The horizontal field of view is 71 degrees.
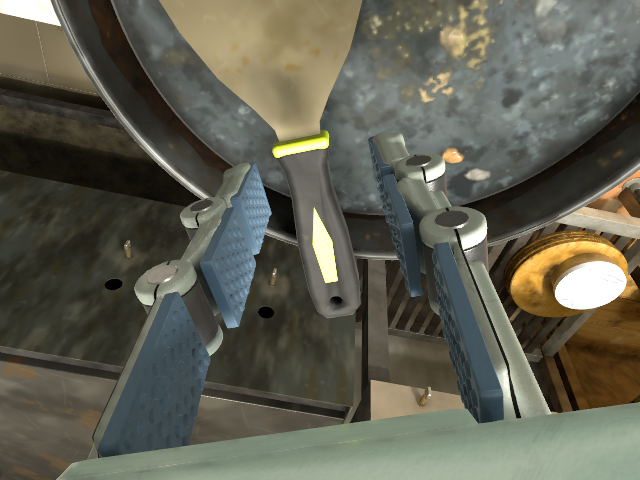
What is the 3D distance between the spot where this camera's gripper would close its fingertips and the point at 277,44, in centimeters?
10.2

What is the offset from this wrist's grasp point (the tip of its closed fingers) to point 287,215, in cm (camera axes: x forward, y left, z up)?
(13.3, 2.1, 0.1)

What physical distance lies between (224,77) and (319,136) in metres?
0.058

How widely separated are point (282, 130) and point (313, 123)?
0.017 m

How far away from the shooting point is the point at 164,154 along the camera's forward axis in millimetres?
262

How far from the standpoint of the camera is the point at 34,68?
1.233m

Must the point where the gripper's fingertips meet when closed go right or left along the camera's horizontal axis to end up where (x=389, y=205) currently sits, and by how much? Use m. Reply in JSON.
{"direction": "right", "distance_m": 0.021}

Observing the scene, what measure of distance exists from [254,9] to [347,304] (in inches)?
6.87

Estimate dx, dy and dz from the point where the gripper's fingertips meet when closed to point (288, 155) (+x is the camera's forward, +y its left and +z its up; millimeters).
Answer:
(74, 16, 30)

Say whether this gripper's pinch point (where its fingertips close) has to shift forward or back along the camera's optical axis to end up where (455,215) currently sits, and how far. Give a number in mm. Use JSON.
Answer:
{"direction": "back", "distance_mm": 59}

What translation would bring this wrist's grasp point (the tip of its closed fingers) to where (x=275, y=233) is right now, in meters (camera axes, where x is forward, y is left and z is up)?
(0.119, 0.027, -0.011)

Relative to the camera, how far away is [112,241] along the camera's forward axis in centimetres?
76.5

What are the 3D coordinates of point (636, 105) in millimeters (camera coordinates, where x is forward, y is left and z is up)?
(248, -174, 74)

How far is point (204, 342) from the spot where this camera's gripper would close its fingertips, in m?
0.070

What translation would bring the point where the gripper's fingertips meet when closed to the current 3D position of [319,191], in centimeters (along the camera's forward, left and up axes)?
(8.2, -0.1, 1.2)

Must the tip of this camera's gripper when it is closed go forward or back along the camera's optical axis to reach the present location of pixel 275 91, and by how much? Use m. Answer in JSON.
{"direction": "forward", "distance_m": 0.067}

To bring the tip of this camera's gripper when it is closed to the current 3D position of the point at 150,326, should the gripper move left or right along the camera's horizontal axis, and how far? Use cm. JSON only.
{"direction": "left", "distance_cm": 3.7}

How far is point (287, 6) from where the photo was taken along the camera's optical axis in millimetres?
218

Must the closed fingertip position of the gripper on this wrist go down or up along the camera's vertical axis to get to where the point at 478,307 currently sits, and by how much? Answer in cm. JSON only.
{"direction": "down", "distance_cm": 2.8}

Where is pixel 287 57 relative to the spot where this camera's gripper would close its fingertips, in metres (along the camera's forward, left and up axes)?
(0.059, 0.015, 0.077)
